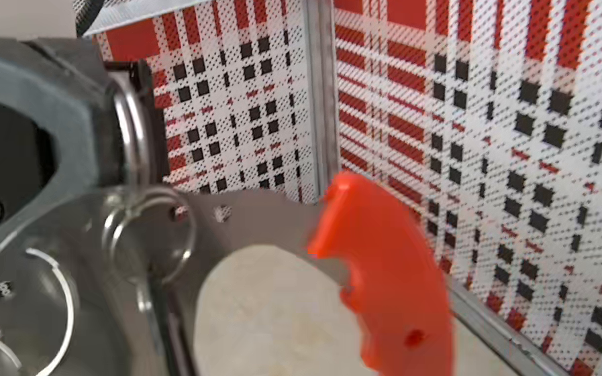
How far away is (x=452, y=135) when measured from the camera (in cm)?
60.2

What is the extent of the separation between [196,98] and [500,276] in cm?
47.3

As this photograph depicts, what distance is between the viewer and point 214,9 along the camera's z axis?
63.7 centimetres

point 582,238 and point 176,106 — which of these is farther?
point 176,106

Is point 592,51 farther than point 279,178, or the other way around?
point 279,178

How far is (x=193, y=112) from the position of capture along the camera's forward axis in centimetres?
68.9

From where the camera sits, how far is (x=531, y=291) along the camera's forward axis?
0.598m

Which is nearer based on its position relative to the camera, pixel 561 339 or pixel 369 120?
pixel 561 339

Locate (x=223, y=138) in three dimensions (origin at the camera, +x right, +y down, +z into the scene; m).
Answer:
(-0.133, -0.078, 0.738)

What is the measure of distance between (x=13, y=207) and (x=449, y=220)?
62.1cm

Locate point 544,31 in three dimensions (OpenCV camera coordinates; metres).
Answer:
(0.214, -0.135, 0.454)

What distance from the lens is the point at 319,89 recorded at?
77.0 centimetres

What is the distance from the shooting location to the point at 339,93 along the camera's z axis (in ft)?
2.544

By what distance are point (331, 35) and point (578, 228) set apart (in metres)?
0.410

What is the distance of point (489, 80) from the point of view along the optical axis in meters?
0.525

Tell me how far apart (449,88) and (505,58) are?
0.276ft

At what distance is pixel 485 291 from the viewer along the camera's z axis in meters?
0.665

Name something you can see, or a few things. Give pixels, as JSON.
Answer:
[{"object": "red handle", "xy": [388, 307]}]
